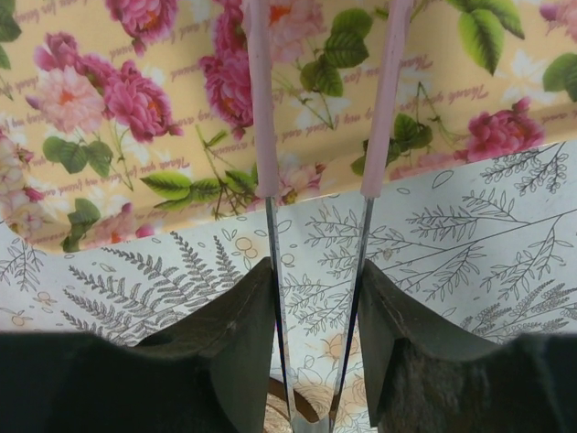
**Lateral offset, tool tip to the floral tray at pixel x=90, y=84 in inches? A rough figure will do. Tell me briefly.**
4 inches left, approximately.

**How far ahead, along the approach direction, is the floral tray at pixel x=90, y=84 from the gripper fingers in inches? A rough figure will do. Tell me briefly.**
The floral tray at pixel x=90, y=84 is 3 inches ahead.

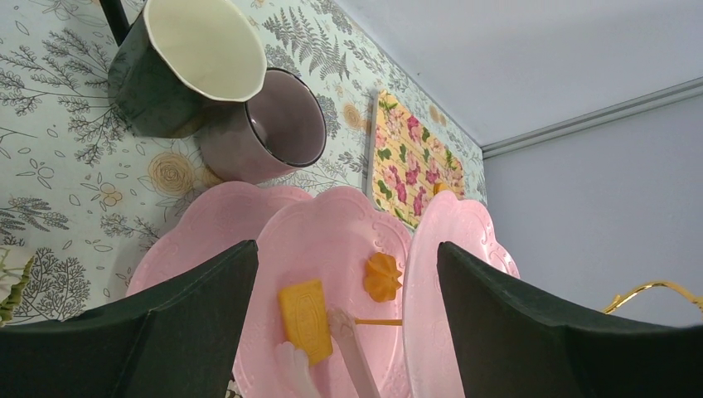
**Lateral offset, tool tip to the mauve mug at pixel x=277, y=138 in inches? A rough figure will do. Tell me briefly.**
3 inches left, approximately.

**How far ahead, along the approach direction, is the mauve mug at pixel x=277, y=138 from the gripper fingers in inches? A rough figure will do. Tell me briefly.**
The mauve mug at pixel x=277, y=138 is 8 inches ahead.

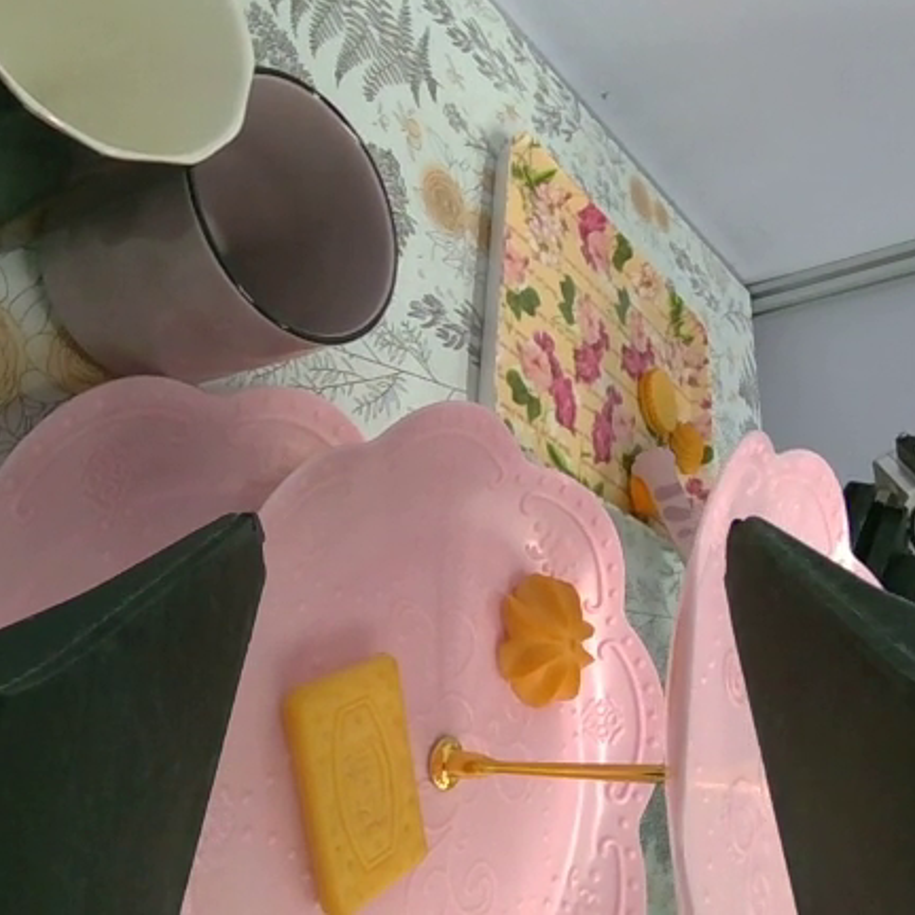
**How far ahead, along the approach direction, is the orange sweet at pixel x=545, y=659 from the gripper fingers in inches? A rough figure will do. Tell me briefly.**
The orange sweet at pixel x=545, y=659 is 2 inches ahead.

